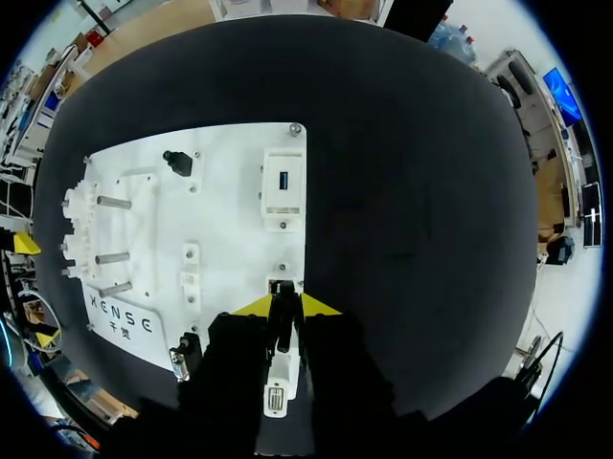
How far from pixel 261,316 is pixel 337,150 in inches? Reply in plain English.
~5.6 inches
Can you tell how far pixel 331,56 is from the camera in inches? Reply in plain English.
It's roughly 6.6 inches from the lens.
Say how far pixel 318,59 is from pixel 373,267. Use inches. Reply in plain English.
About 8.7 inches, straight-line.
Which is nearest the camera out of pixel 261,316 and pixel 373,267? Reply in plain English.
Should be pixel 261,316.
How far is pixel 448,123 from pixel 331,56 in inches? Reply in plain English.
roughly 6.1 inches
